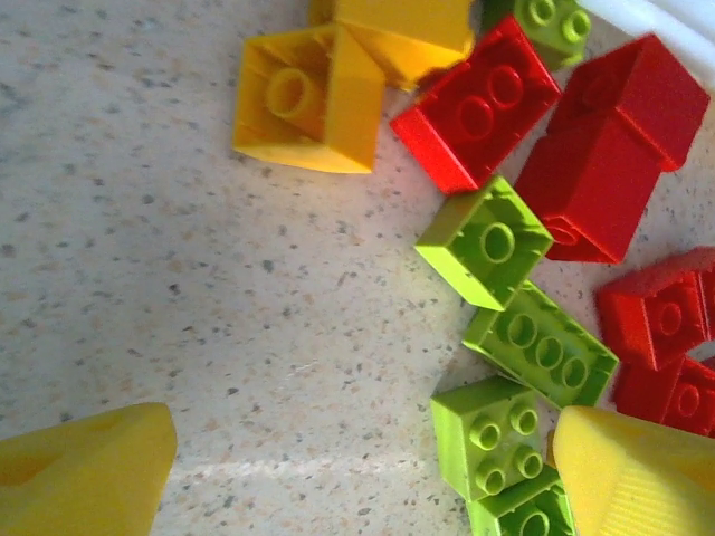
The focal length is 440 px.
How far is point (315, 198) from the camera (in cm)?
13.9
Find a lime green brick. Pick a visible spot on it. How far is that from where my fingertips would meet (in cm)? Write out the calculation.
Where the fingertips would meet: at (363, 427), depth: about 9.3 cm
Lime green brick: at (485, 240), depth: about 14.3 cm
Ahead = object depth - fingertip depth = 14.3 - 9.3 = 5.0 cm
Right of the fingertips: about 4.1 cm
Down from the fingertips: about -4.3 cm
Straight-line distance = sqrt(ahead^2 + right^2 + down^2) = sqrt(5.0^2 + 4.1^2 + (-4.3)^2) = 7.8 cm
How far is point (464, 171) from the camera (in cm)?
13.2
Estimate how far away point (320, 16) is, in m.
0.128
